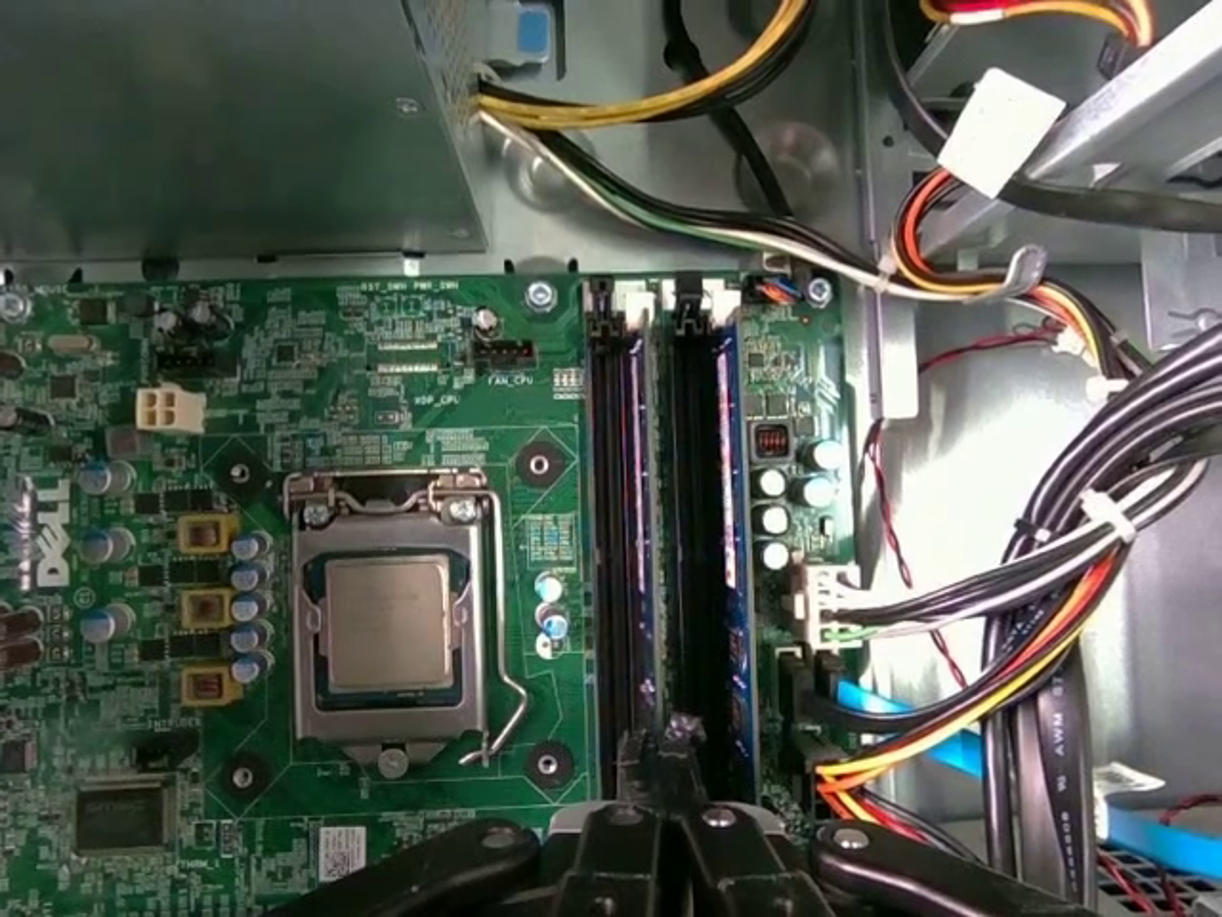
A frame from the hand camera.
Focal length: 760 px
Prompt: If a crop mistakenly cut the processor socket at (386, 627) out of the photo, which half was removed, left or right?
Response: left

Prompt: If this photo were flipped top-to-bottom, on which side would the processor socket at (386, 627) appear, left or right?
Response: left

